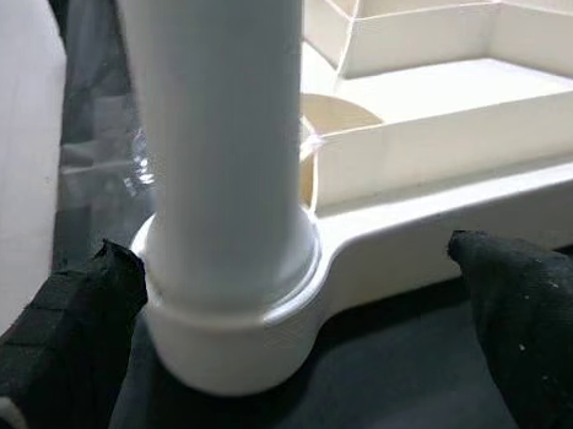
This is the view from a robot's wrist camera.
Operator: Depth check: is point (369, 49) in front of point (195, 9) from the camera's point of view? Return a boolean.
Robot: false
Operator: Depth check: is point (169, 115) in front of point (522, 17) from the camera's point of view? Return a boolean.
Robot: true
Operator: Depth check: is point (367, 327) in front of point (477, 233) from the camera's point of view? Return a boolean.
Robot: false
